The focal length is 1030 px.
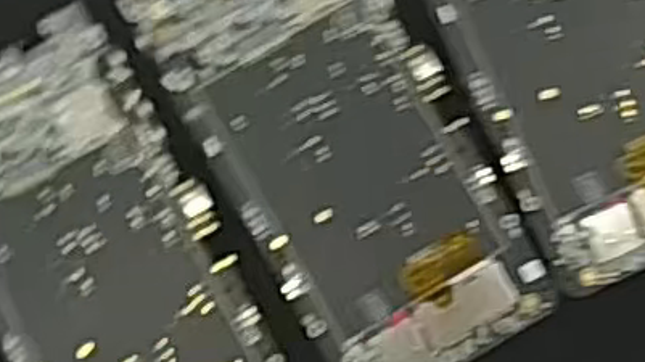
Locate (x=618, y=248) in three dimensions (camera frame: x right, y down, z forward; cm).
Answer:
(9.2, 2.1, 31.6)

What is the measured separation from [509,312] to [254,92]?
104 mm

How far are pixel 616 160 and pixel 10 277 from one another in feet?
0.63

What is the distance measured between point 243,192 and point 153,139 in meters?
0.03

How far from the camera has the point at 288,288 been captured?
321 millimetres

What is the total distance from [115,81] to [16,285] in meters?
0.07

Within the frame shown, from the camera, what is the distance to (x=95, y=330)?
1.067 ft

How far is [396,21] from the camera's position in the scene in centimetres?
32.3

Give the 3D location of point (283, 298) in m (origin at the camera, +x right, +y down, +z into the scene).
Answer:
(-0.012, 0.036, 0.321)

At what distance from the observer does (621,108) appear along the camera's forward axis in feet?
1.04

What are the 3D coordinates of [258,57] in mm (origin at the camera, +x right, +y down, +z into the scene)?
(-20, -38, 323)

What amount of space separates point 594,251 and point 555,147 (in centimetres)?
3.5

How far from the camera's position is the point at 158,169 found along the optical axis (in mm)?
325

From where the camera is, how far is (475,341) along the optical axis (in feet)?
1.05

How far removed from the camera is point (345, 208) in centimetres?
32.2

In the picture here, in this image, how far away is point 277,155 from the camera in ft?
1.06

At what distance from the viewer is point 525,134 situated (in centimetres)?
31.9
